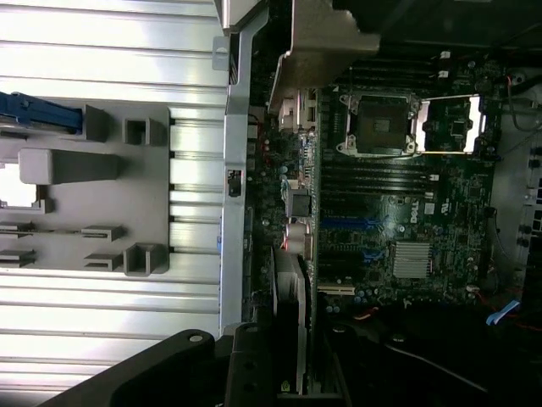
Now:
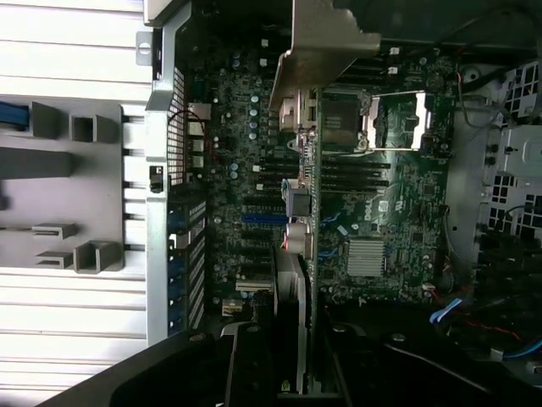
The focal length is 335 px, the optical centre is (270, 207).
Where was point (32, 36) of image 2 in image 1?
[82, 40]
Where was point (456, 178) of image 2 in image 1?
[500, 180]
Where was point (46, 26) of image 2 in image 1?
[96, 30]
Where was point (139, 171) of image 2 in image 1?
[185, 174]
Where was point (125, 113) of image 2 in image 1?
[172, 115]
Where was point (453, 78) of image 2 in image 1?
[501, 81]
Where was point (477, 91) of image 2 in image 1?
[523, 94]
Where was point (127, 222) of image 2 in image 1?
[172, 224]
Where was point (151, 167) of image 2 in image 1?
[229, 171]
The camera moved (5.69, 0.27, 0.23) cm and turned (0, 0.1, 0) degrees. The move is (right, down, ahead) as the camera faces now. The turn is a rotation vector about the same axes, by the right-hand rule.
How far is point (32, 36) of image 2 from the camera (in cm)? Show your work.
Match in image 1: (82, 40)
Lens distortion: small
Without the rotation = (82, 40) rotated by (0, -0.1, 0) degrees = (81, 40)
Disparity in x = 81 - 32 = 49 px
Pixels from centre = 81 - 270 = -189 px
Depth = (focal length * move right - pixels from centre * move ahead) / disparity = (335 * 5.69 - (-189) * 0.23) / 49 = (1906.15 - (-43.47)) / 49 = 1949.62 / 49 = 39.8 cm
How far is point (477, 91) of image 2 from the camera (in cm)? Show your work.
Match in image 1: (523, 94)
Lens distortion: small
Without the rotation = (523, 94) rotated by (0, -0.1, 0) degrees = (522, 94)
Disparity in x = 522 - 477 = 45 px
Pixels from centre = 522 - 270 = 252 px
Depth = (focal length * move right - pixels from centre * move ahead) / disparity = (335 * 5.69 - 252 * 0.23) / 45 = (1906.15 - 57.96) / 45 = 1848.19 / 45 = 41.1 cm
